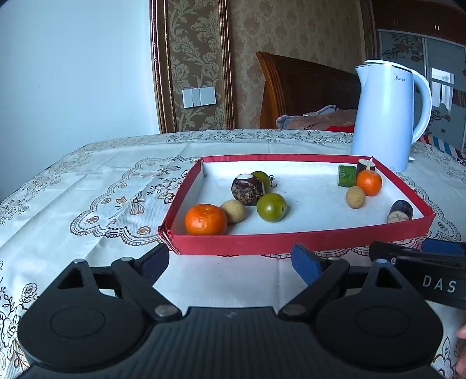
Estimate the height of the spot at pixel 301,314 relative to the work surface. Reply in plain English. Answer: Its height is 9.9 cm.
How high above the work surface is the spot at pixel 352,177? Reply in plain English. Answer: Its height is 2.5 cm.
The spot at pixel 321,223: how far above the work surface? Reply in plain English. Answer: It's 0.0 cm up.
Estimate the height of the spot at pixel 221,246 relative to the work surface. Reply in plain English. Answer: It's 1.6 cm up.
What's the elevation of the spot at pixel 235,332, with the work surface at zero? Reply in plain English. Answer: Its height is 10.3 cm.
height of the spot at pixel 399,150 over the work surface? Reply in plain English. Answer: Its height is 4.5 cm.
